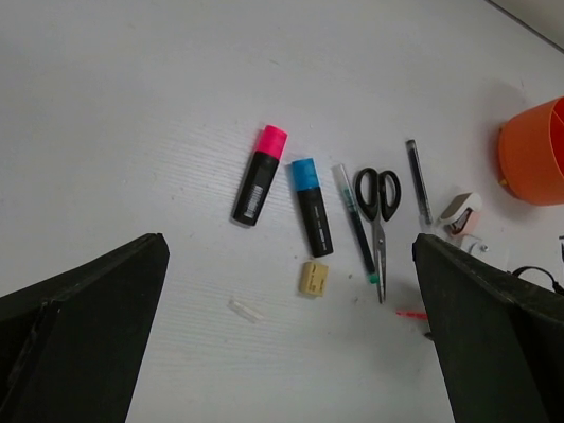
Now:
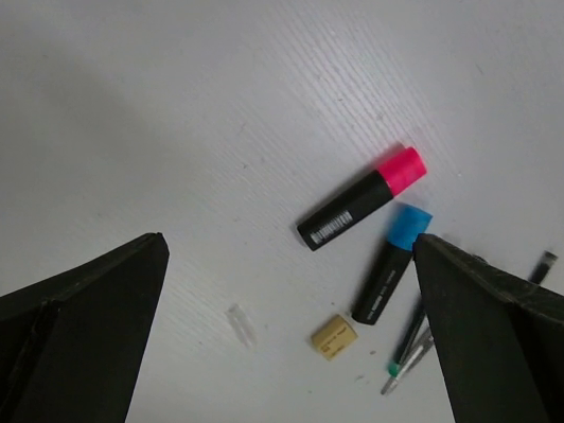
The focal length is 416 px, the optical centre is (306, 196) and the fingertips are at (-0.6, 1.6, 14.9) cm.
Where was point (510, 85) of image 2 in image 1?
[299, 59]
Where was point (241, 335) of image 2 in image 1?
[249, 315]
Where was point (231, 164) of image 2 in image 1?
[163, 202]
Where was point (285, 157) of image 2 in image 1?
[194, 178]
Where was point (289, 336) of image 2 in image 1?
[283, 297]
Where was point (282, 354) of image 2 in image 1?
[288, 314]
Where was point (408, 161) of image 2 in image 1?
[272, 135]
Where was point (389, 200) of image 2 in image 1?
[278, 164]
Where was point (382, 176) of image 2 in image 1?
[263, 152]
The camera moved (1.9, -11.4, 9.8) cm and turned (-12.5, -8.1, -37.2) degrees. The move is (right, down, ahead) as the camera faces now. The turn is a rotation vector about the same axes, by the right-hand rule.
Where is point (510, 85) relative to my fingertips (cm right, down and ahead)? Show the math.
Match in image 1: (299, 59)
Lens distortion: small
Without the rotation = (299, 59) rotated by (12.5, 8.1, 37.2) degrees = (483, -2)
Shift in y = -2 - 85 = -87 px
Pixels from centre = -2 - 196 = -198 px
Depth = (focal length × move down - pixels from centre × move ahead) / shift = (416 × (-11.4) - (-198) × 9.8) / (-87) = (-4742.4 - (-1940.4)) / (-87) = -2802 / (-87) = 32.2 cm
Right of the camera ≈ 16.0 cm
Down from the camera ≈ -8.7 cm
Offset = (right, down, depth) - fingertips = (16.0, -8.7, 32.2) - (-0.6, 1.6, 14.9) = (16.6, -10.3, 17.3) cm
If I closed now, would that point be between the fingertips? no
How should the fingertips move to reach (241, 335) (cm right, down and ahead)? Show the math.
Match in image 1: (249, 315)
Lens distortion: small
Without the rotation = (249, 315) rotated by (12.5, 8.1, 37.2) degrees = (276, 188)
Shift in y = 188 - 335 = -147 px
Pixels from centre = 188 - 196 = -8 px
Depth = (focal length × move down - pixels from centre × move ahead) / shift = (416 × (-11.4) - (-8) × 9.8) / (-147) = (-4742.4 - (-78.4)) / (-147) = -4664 / (-147) = 31.7 cm
Right of the camera = (x - centre x) × depth / focal length = (241 - 306) × 31.7 / 416 = -5.0 cm
Down from the camera = (y - centre y) × depth / focal length = (335 - 196) × 31.7 / 416 = 10.6 cm
Offset = (right, down, depth) - fingertips = (-5.0, 10.6, 31.7) - (-0.6, 1.6, 14.9) = (-4.4, 9.0, 16.8) cm
If I closed now, would that point be between the fingertips? no
